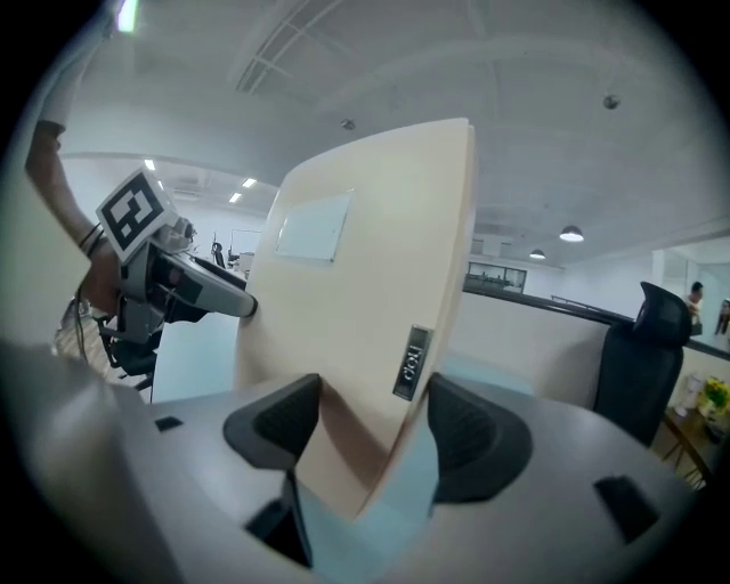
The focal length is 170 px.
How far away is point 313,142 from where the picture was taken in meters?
2.35

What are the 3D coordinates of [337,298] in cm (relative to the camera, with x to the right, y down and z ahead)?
(-1.9, 0.5, 9.5)

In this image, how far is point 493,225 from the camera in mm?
5300

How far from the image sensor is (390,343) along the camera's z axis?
7.8 cm

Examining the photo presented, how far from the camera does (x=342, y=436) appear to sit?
8.0 centimetres

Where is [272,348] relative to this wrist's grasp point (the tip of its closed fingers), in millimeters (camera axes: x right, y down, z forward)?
(-67, -9, 6)

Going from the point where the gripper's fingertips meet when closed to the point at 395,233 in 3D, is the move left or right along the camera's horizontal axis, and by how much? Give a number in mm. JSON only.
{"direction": "right", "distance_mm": 21}

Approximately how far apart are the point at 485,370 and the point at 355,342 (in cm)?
61.9

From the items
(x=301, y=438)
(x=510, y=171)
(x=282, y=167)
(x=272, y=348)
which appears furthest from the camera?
(x=510, y=171)

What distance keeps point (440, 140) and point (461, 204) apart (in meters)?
0.05

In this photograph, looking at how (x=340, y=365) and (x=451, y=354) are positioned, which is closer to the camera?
(x=340, y=365)

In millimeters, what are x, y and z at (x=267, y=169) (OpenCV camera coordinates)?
(-1589, -1831, 2070)

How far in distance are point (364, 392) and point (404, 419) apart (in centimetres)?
2.4

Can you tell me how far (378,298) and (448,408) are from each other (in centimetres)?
6.3

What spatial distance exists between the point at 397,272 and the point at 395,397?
60 millimetres

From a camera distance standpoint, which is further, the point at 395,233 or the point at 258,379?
the point at 258,379

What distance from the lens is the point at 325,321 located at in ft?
0.32

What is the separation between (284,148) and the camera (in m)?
2.10

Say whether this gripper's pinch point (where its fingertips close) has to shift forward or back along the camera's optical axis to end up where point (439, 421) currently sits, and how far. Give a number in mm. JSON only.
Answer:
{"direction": "back", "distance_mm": 36}

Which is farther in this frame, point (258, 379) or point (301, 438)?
point (258, 379)

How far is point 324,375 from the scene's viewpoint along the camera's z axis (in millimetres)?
93

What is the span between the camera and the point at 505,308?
19.50 inches

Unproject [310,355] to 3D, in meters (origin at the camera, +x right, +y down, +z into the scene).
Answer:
(-0.037, 0.041, 0.099)

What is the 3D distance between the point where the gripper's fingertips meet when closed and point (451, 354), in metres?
0.60

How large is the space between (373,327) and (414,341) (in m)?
0.02

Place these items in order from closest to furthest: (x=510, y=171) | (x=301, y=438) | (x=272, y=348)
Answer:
(x=301, y=438), (x=272, y=348), (x=510, y=171)

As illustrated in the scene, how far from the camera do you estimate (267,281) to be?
0.14 metres
